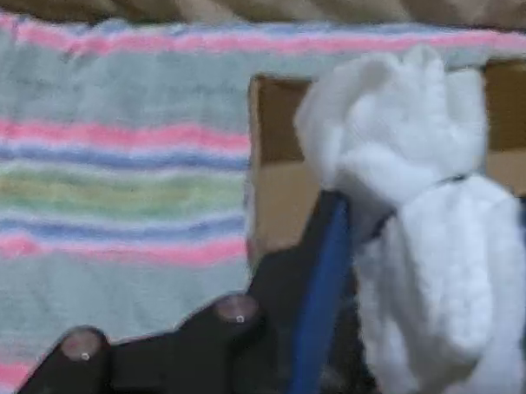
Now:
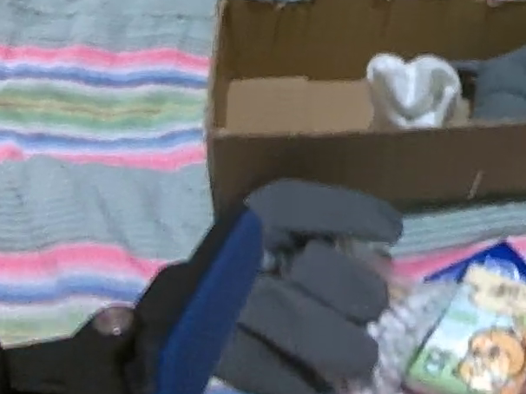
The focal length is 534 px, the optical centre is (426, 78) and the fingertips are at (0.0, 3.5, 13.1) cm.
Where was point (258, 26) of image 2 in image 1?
[293, 107]
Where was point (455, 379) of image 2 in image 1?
out of view
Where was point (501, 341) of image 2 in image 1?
out of view
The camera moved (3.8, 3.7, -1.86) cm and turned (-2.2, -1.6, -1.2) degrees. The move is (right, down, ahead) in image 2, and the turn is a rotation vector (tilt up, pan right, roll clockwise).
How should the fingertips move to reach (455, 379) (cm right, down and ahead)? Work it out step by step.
In image 1: out of view, so can't triangulate
Depth by eye ≈ 19.1 cm
Right of the camera ≈ 1.2 cm
Down from the camera ≈ 12.2 cm
Offset = (right, down, depth) − fingertips = (1.2, 12.2, 19.1) − (0.0, 3.5, 13.1) = (1.2, 8.7, 6.0) cm
Is that point where the fingertips would close? no
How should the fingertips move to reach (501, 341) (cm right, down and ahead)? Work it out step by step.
In image 1: out of view, so can't triangulate
Depth by eye ≈ 20.3 cm
Right of the camera ≈ 3.1 cm
Down from the camera ≈ 11.1 cm
Offset = (right, down, depth) − fingertips = (3.1, 11.1, 20.3) − (0.0, 3.5, 13.1) = (3.1, 7.6, 7.2) cm
Is that point where the fingertips would close? no
